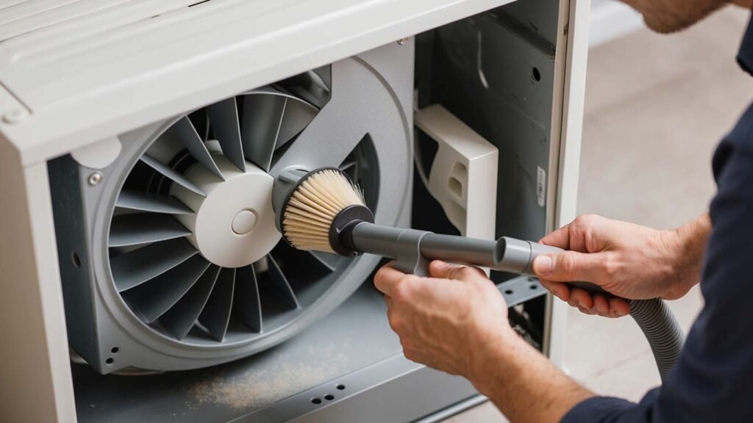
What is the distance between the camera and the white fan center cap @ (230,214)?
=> roughly 1.70 meters
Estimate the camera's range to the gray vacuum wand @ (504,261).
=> roughly 1.60 meters
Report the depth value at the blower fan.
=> roughly 1.69 meters
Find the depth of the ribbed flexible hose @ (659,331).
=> roughly 1.73 meters
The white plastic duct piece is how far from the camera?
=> roughly 1.86 meters
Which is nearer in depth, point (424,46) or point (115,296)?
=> point (115,296)
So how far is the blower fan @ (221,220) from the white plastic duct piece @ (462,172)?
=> roughly 0.29 meters
